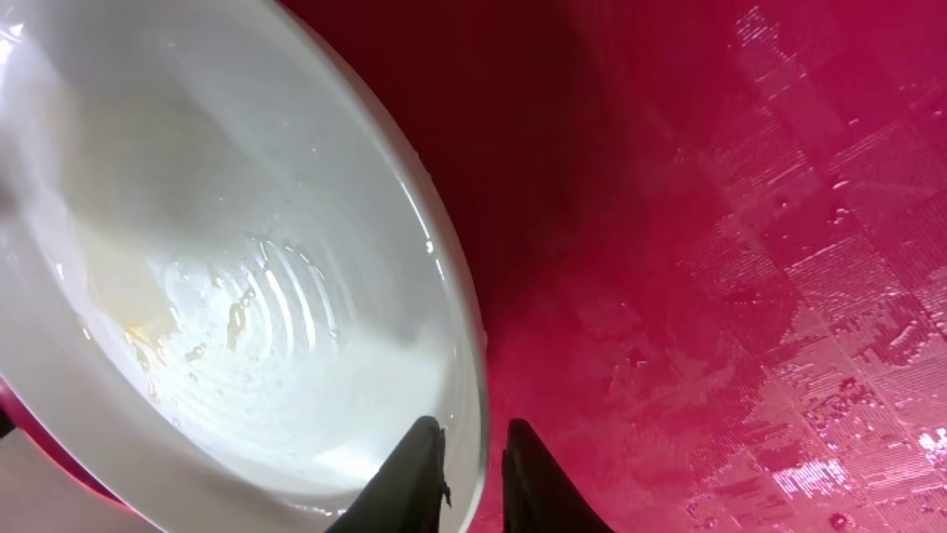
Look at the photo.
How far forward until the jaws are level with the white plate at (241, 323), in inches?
Approximately 1.8 inches.
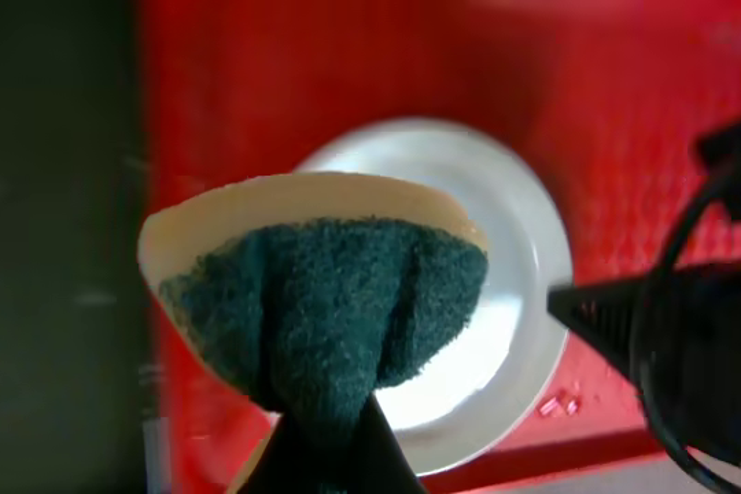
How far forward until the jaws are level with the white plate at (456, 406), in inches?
Approximately 4.8 inches.
